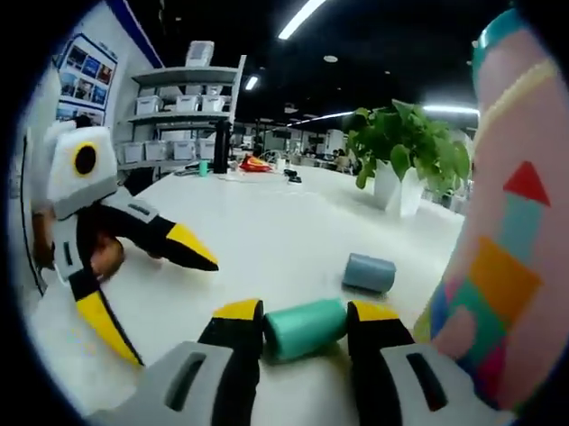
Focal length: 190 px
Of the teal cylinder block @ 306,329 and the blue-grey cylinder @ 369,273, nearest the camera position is the teal cylinder block.
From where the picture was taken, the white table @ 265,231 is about 26 centimetres away.
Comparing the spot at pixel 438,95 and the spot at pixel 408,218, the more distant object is the spot at pixel 438,95.
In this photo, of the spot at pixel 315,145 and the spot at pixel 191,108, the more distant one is the spot at pixel 315,145.
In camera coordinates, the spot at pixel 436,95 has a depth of 219 centimetres.
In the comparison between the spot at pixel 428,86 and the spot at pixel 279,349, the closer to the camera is the spot at pixel 279,349.
